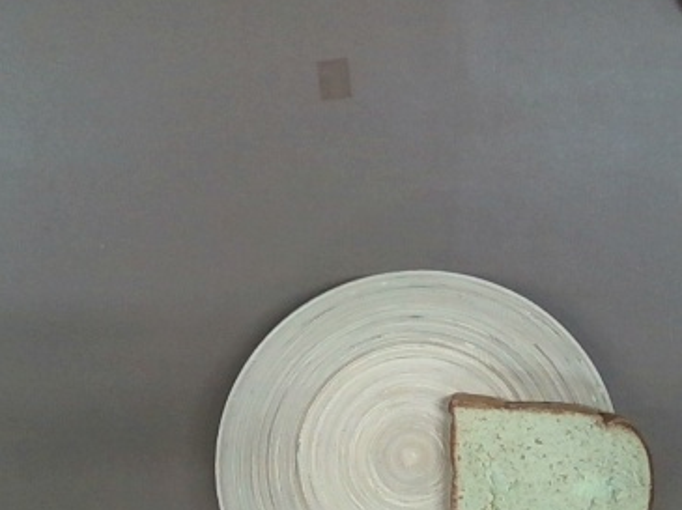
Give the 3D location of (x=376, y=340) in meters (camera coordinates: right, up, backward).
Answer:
(0.027, -0.065, -0.552)

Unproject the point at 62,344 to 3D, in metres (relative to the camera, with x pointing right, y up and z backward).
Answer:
(-0.221, -0.071, -0.570)

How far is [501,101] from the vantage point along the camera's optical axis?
0.552 metres

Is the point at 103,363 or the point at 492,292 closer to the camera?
the point at 492,292

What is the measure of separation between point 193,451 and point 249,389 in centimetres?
8.4

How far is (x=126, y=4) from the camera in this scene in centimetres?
54.8

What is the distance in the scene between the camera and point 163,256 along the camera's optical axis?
1.852ft

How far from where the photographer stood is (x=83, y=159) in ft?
1.830

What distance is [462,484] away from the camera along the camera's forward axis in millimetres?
548

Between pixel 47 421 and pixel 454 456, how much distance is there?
32.3 cm

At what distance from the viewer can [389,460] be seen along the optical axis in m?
0.569

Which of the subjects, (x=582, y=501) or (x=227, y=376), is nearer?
(x=582, y=501)

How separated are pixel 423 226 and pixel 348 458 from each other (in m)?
0.191

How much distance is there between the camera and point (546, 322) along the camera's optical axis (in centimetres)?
53.0

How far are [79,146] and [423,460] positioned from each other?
36.3 cm

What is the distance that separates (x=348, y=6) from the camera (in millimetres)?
547

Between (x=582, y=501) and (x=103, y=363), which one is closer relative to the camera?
(x=582, y=501)

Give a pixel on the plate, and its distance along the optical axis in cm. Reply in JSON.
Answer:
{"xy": [326, 456], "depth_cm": 56.6}
